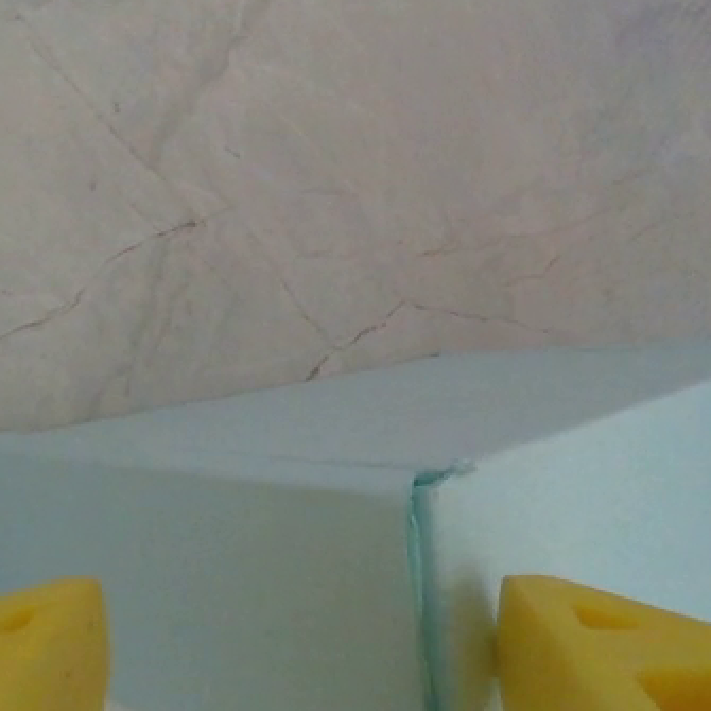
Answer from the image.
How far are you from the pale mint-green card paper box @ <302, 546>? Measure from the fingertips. ~9mm
